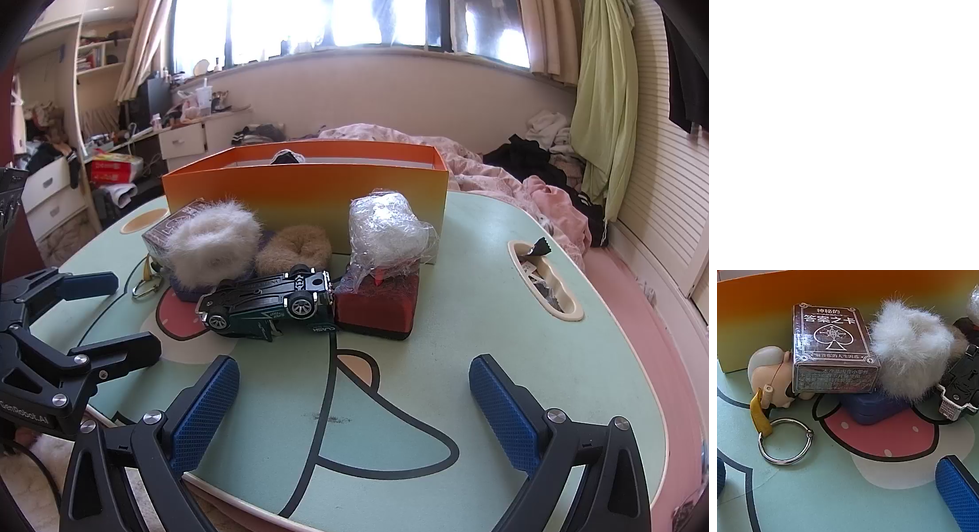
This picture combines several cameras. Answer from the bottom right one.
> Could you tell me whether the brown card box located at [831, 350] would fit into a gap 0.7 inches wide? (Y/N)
N
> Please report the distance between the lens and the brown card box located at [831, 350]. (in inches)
About 4.5 inches
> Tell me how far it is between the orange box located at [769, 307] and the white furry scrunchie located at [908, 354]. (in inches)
About 3.5 inches
